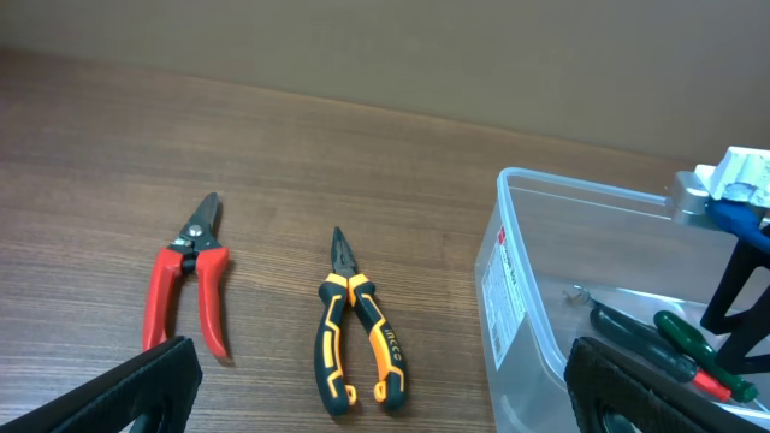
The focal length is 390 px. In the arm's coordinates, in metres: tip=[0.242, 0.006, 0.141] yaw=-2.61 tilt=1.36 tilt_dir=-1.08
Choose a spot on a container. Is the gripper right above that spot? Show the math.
Container: pixel (584, 233)
Going straight down, the gripper lands: below the image
Offset right in the image ~ 0.188 m
Offset up in the image ~ 0.196 m
Image right, in the arm's axes = (cos(yaw), sin(yaw)) = (cos(-2.61), sin(-2.61)) = (-0.862, -0.507)
Image up, in the arm's axes = (-sin(yaw), cos(yaw)) = (0.507, -0.862)
Move = offset right * image right + offset up * image up = 0.188 * (-0.862, -0.507) + 0.196 * (0.507, -0.862) = (-0.063, -0.264) m
Goal = tip + move = (0.242, 0.006) + (-0.063, -0.264) = (0.179, -0.258) m
Distance to move = sqrt((-0.063)**2 + (-0.264)**2) = 0.271 m
Lined up (within 0.02 m)? 0.271 >= 0.02, so no
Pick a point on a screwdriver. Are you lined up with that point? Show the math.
Screwdriver: pixel (634, 336)
Going straight down, the gripper lands: below the image
Offset right in the image ~ 0.222 m
Offset up in the image ~ 0.126 m
Image right, in the arm's axes = (cos(yaw), sin(yaw)) = (cos(-2.61), sin(-2.61)) = (-0.862, -0.507)
Image up, in the arm's axes = (-sin(yaw), cos(yaw)) = (0.507, -0.862)
Move = offset right * image right + offset up * image up = 0.222 * (-0.862, -0.507) + 0.126 * (0.507, -0.862) = (-0.127, -0.221) m
Goal = tip + move = (0.242, 0.006) + (-0.127, -0.221) = (0.115, -0.215) m
Distance to move = sqrt((-0.127)**2 + (-0.221)**2) = 0.255 m
Lined up (within 0.02 m)? 0.255 >= 0.02, so no
